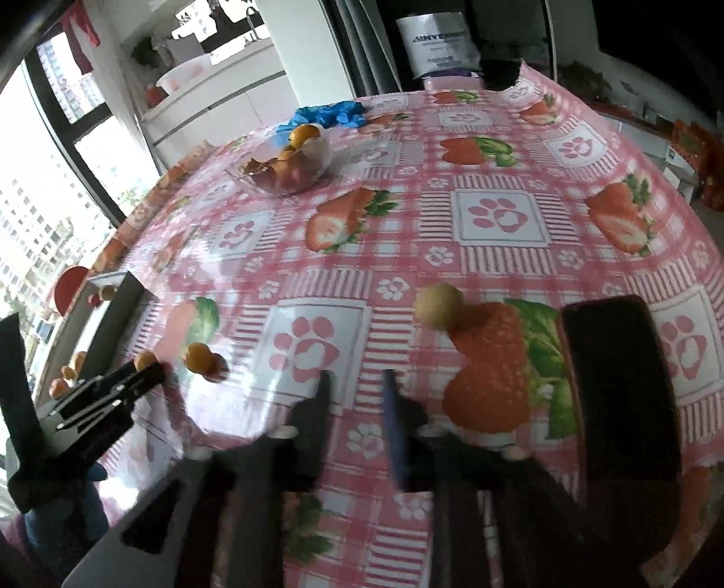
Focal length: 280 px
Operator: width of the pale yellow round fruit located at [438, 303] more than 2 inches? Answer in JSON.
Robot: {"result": false}
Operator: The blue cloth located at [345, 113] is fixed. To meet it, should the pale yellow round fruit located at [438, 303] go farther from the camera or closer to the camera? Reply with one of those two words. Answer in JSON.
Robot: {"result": "farther"}
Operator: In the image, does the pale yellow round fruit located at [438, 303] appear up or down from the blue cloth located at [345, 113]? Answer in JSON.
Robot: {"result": "down"}
